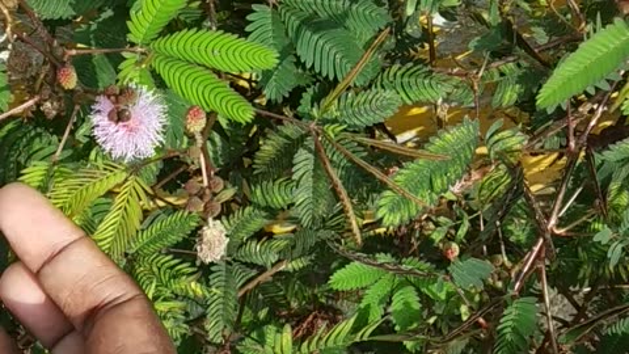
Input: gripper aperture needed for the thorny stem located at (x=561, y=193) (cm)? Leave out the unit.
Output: 0.2
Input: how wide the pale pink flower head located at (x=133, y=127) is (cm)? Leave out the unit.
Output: 2.0
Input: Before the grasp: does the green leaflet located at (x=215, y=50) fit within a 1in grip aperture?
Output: Yes.
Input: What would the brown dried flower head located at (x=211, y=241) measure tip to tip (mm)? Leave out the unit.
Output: 12
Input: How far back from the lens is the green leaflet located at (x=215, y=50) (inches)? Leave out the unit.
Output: 13.8
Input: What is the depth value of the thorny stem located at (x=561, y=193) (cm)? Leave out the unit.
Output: 39.5
